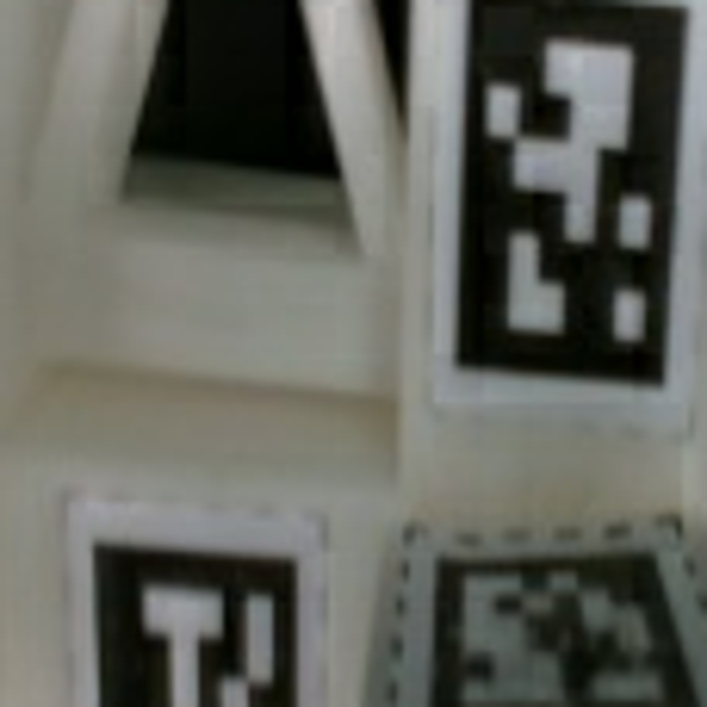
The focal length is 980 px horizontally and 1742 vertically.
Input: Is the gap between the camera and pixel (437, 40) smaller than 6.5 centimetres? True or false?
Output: false
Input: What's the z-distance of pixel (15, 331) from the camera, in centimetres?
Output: Its depth is about 10.9 centimetres.
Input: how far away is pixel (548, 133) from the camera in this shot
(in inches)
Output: The camera is 3.7 inches from pixel (548, 133).
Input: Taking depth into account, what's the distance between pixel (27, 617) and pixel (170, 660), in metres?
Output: Roughly 0.015 metres in a straight line.
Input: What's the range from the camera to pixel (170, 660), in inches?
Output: It's 4.2 inches away.
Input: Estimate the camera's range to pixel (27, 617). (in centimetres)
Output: Maybe 10.7 centimetres.
